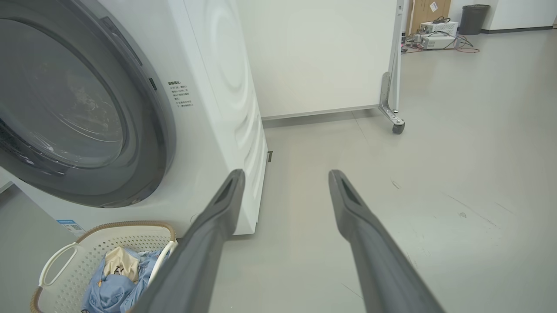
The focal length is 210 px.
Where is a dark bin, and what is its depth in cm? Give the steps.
Location: (474, 12)
Edges: (461, 17), (483, 21)
Size in pixels = sqrt((483 - 461)^2 + (21 - 17)^2) = 22 px
True size: about 21.4 cm
Depth = focal length * true size / size in pixels = 210 * 21.4 / 22 = 204.3 cm
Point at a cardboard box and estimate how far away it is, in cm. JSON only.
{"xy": [422, 15], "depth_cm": 219.7}
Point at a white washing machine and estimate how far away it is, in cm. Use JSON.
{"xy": [132, 127], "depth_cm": 36.2}
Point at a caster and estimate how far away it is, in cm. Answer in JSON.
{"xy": [397, 127], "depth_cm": 88.0}
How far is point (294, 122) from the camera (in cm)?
111.9
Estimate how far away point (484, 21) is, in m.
2.021
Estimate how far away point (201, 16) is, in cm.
37.2
